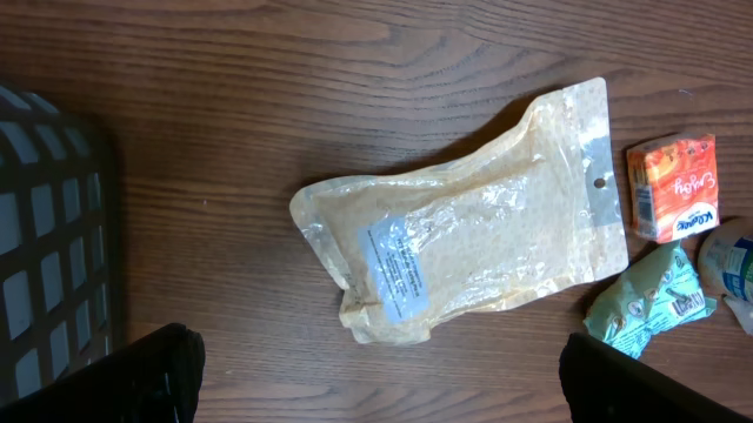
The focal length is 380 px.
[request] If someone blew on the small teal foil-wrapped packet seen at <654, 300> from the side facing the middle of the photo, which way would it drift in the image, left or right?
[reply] right
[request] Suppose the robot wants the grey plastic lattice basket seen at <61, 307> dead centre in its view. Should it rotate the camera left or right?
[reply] left
